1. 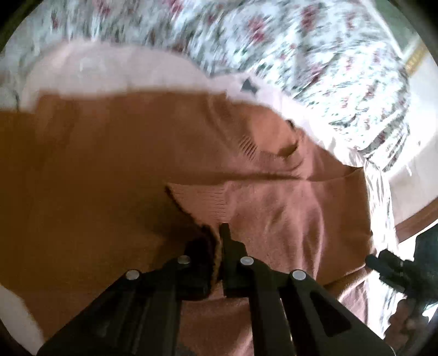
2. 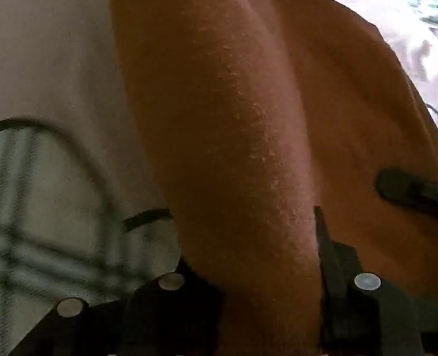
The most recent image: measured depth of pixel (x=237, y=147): 7.6 centimetres.
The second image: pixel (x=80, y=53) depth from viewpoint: 20.5 centimetres.
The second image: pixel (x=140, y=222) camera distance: 20.6 centimetres.
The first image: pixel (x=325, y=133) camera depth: 34.7 centimetres.
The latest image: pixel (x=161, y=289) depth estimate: 8.3 centimetres.
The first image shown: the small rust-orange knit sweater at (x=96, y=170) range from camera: 11.9 centimetres.
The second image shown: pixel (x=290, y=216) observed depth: 7.9 centimetres.
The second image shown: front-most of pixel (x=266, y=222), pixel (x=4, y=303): Pixel (x=266, y=222).
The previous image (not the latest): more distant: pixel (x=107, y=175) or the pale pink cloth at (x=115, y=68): The pale pink cloth at (x=115, y=68).
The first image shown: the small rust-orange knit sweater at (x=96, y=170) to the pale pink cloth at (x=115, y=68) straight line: 15.9 centimetres.
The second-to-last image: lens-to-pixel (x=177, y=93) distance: 18.2 centimetres.
